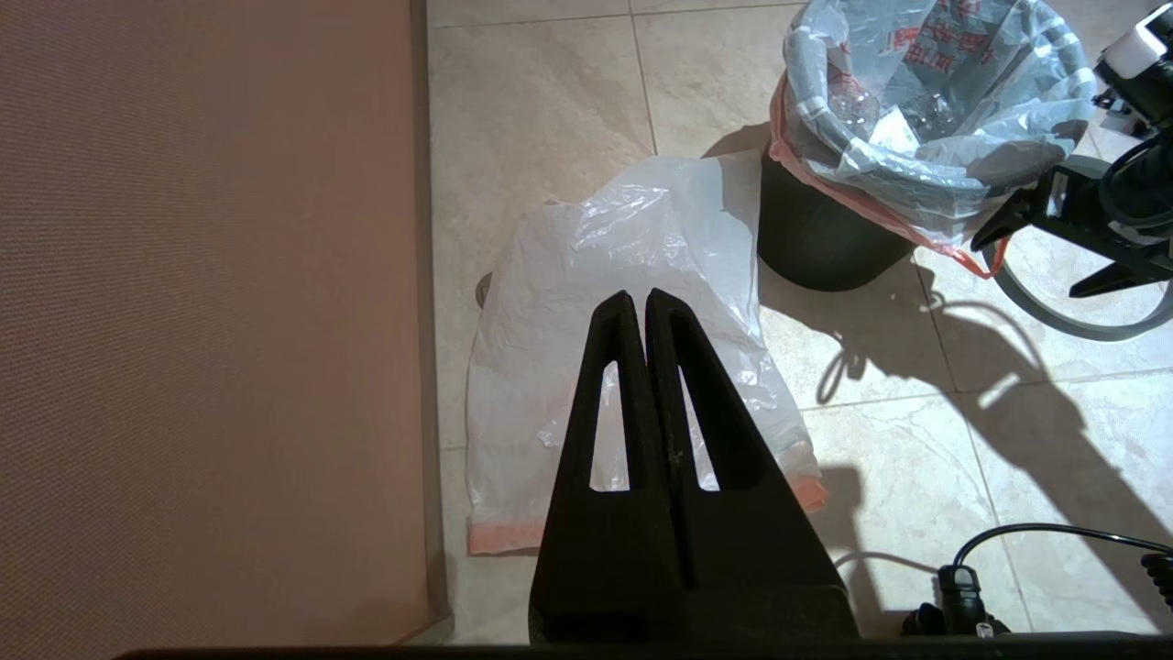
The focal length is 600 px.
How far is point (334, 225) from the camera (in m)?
0.420
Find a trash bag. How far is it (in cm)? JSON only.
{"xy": [930, 108], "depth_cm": 61.5}
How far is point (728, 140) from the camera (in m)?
0.823
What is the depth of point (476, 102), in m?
0.819
